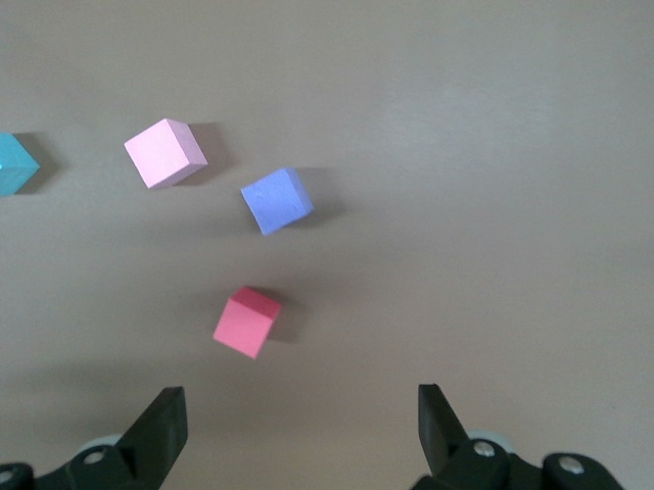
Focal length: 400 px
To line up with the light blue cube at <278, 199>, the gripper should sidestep left.
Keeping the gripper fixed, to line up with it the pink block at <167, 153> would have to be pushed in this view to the right.
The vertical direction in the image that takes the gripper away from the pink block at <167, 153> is down.
